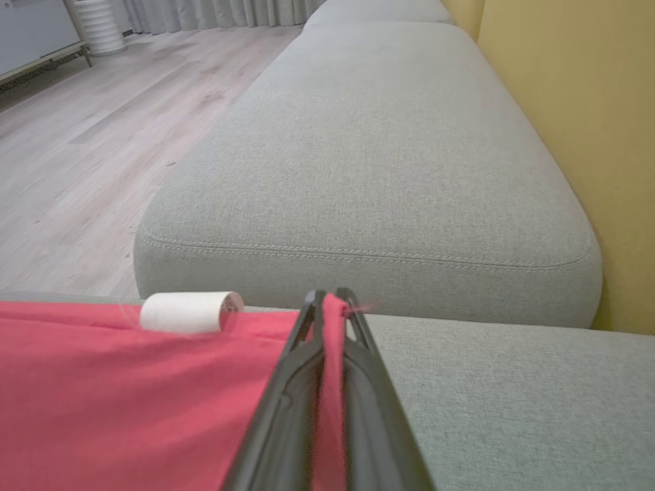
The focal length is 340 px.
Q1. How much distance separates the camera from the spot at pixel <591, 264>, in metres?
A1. Around 0.339 metres.

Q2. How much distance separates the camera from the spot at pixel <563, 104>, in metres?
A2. Around 0.510 metres.

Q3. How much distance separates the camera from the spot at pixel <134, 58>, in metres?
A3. Around 2.478 metres.

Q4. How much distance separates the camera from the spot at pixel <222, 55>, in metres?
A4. Around 2.343 metres.

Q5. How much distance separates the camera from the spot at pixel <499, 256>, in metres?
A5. Around 0.332 metres.

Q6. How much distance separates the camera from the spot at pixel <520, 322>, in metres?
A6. Around 0.337 metres.

